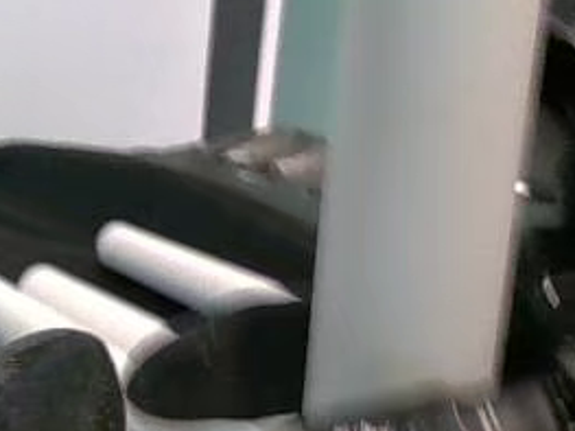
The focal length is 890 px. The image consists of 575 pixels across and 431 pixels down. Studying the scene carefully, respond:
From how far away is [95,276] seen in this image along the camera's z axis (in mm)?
456

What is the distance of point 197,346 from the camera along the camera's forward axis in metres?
0.192

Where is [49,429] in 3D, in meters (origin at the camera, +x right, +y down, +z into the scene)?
(-0.022, 0.020, 0.080)

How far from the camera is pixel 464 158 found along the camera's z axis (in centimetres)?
15.3

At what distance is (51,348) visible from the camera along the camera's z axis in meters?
0.094

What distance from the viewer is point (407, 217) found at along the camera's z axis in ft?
0.507

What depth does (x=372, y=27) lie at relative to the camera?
151mm

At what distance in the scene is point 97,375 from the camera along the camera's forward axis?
9.6 centimetres

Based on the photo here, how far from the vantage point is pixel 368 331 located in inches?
6.28

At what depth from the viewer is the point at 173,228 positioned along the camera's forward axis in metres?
0.487

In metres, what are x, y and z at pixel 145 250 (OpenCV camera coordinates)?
(-0.072, 0.018, 0.449)
